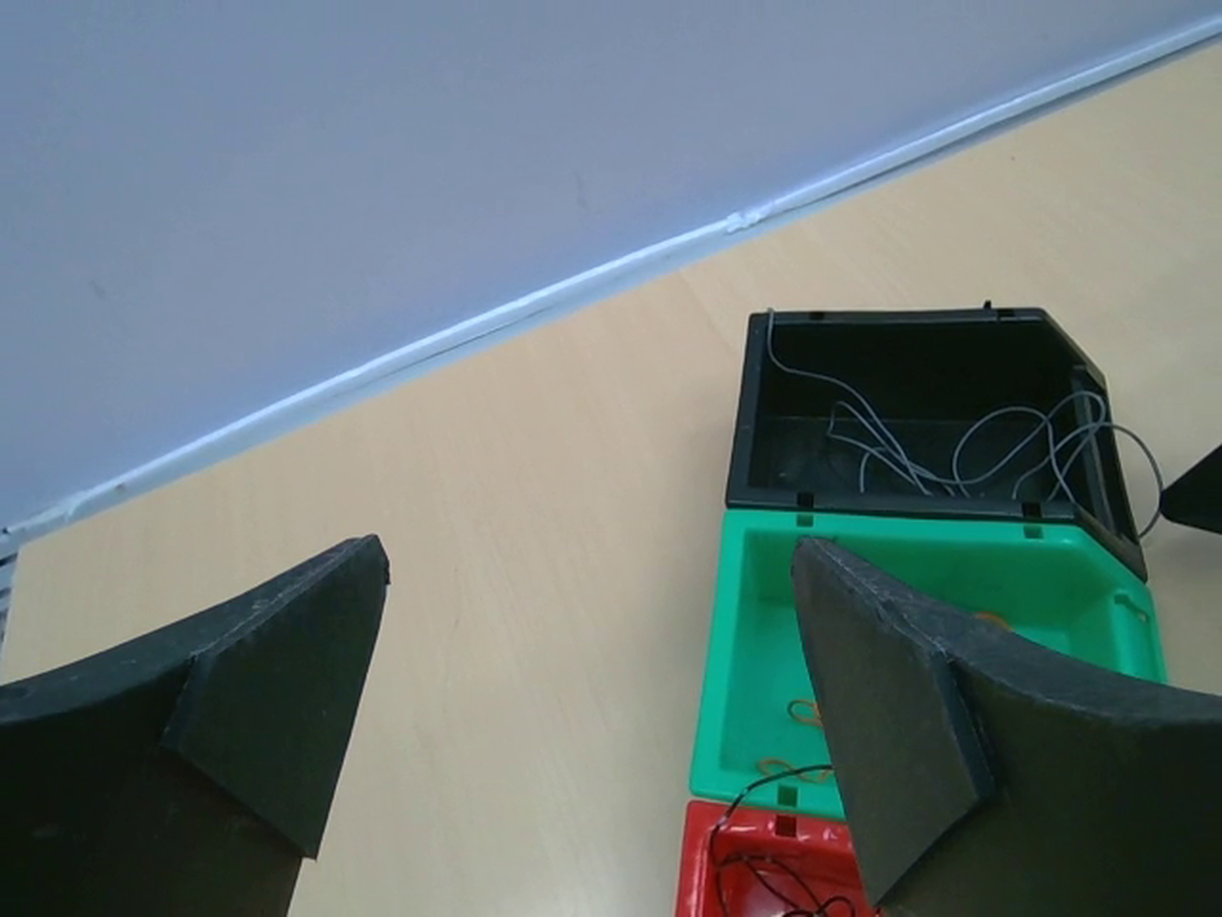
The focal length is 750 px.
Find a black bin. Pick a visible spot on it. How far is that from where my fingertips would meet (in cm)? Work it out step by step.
Where the fingertips would meet: at (586, 550), depth ≈ 14.9 cm
Black bin: at (930, 371), depth ≈ 39.1 cm
Ahead = object depth − fingertip depth = 39.1 − 14.9 = 24.2 cm
Right of the fingertips ≈ 17.1 cm
Down from the fingertips ≈ -6.7 cm
Straight-line distance = √(ahead² + right² + down²) = √(24.2² + 17.1² + (-6.7)²) = 30.4 cm
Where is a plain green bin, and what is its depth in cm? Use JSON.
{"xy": [1045, 577], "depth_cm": 30.5}
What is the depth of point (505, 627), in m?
0.402
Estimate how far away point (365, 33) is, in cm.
39.0
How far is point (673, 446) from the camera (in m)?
0.448
